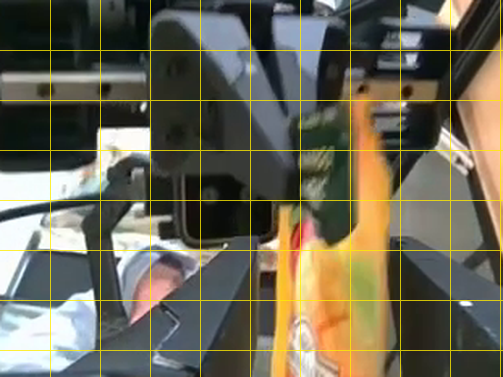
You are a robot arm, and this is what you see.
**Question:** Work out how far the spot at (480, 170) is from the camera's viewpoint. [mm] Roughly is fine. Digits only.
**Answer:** 569

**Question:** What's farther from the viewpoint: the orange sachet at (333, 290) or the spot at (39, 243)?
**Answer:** spot at (39, 243)

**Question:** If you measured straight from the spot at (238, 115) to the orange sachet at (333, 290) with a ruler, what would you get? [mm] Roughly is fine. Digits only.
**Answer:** 62

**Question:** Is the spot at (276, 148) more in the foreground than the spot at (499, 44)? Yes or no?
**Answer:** Yes

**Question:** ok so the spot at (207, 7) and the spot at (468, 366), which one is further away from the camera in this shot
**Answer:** spot at (207, 7)

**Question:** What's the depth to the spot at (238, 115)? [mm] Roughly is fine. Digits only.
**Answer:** 151

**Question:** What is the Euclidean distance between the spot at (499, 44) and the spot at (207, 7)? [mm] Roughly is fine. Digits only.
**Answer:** 505

